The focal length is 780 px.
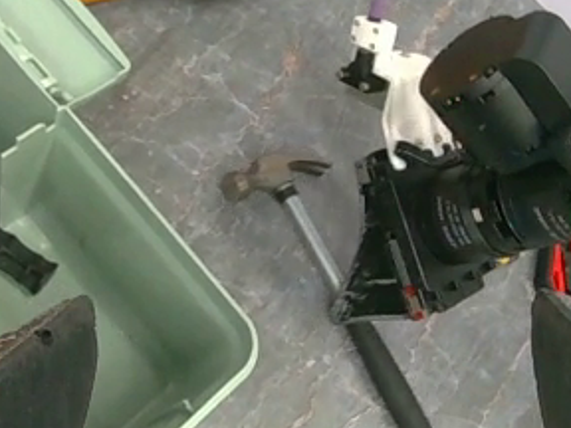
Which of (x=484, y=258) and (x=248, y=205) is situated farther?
(x=248, y=205)

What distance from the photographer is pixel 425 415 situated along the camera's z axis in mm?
513

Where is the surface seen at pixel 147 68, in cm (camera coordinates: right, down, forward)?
(-9.8, -10.4, 56.2)

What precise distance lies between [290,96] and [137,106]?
117mm

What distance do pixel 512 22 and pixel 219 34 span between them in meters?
0.293

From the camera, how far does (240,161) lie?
557 millimetres

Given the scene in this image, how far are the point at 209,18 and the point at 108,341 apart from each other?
0.263 meters

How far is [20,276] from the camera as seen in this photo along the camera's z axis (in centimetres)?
46.2

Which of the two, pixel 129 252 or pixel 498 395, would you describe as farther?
pixel 498 395

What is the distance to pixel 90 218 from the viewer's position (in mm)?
448

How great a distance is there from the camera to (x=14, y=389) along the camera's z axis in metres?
0.112

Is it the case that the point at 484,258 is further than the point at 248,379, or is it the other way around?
the point at 248,379

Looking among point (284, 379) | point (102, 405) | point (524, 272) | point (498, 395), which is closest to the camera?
point (102, 405)

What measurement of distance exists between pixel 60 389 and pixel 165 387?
349 mm

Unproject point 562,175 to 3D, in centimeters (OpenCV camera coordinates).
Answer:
(13.2, -1.8, 36.5)

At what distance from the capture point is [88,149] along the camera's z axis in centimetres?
40.9

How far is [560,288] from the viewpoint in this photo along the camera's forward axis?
0.585 m

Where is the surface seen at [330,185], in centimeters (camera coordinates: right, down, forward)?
(3.3, -2.1, 57.4)

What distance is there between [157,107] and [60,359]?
0.437 meters

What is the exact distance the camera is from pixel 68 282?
18.94 inches

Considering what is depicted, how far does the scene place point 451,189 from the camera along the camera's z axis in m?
0.420

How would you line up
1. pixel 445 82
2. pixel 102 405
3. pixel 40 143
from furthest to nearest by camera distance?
pixel 102 405, pixel 40 143, pixel 445 82

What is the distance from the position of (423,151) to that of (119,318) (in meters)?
0.208
